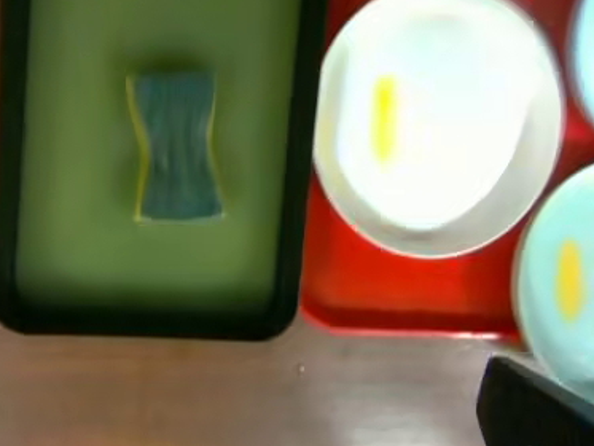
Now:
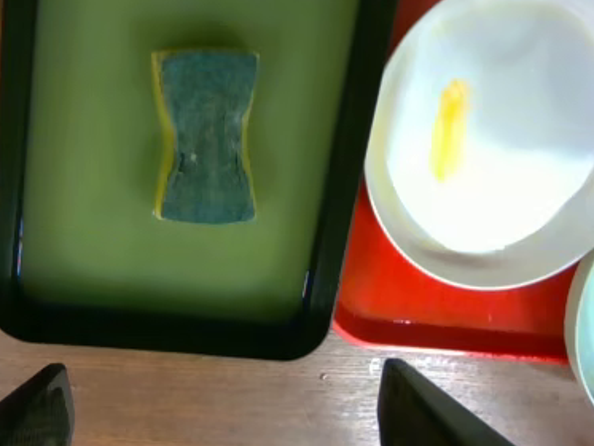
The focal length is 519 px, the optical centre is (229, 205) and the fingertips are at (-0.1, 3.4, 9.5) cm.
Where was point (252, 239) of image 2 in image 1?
[224, 234]
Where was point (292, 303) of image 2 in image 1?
[264, 290]
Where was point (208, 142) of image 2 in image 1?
[177, 149]
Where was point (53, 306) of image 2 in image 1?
[48, 309]
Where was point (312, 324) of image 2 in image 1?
[283, 304]
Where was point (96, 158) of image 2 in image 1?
[82, 173]
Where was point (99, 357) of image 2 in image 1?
[91, 356]
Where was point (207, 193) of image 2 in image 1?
[180, 193]
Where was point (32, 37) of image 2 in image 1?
[24, 71]
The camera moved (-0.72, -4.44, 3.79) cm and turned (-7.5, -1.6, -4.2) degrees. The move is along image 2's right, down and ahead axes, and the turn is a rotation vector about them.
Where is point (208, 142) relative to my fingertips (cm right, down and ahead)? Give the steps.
Match in image 1: (177, 149)
Lens distortion: small
Without the rotation = (177, 149) rotated by (7.5, 1.6, 4.2) degrees = (197, 76)
Disparity in y = 76 − 142 = -66 px
Pixels from centre = 76 − 205 = -129 px
Depth = (focal length × move down − pixels from centre × move ahead) ÷ disparity = (519 × (-4.44) − (-129) × 3.79) ÷ (-66) = (-2304.36 − (-488.91)) ÷ (-66) = -1815.45 ÷ (-66) = 27.5 cm
Right of the camera = (x − centre x) × depth ÷ focal length = (208 − 229) × 27.5 ÷ 519 = -1.1 cm
Down from the camera = (y − centre y) × depth ÷ focal length = (142 − 205) × 27.5 ÷ 519 = -3.3 cm
From the fingertips = (right, down, depth) − fingertips = (-1.1, -3.3, 27.5) − (-0.1, 3.4, 9.5) = (-1.0, -6.7, 18.0) cm
Between the fingers? no
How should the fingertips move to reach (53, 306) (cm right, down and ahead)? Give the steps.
Match in image 1: (48, 309)
Lens distortion: small
Without the rotation = (48, 309) rotated by (7.5, 1.6, 4.2) degrees = (62, 227)
Disparity in y = 227 − 306 = -79 px
Pixels from centre = 227 − 205 = 22 px
Depth = (focal length × move down − pixels from centre × move ahead) ÷ disparity = (519 × (-4.44) − 22 × 3.79) ÷ (-79) = (-2304.36 − 83.38) ÷ (-79) = -2387.74 ÷ (-79) = 30.2 cm
Right of the camera = (x − centre x) × depth ÷ focal length = (53 − 229) × 30.2 ÷ 519 = -10.2 cm
Down from the camera = (y − centre y) × depth ÷ focal length = (306 − 205) × 30.2 ÷ 519 = 5.9 cm
From the fingertips = (right, down, depth) − fingertips = (-10.2, 5.9, 30.2) − (-0.1, 3.4, 9.5) = (-10.1, 2.5, 20.7) cm
Between the fingers? no
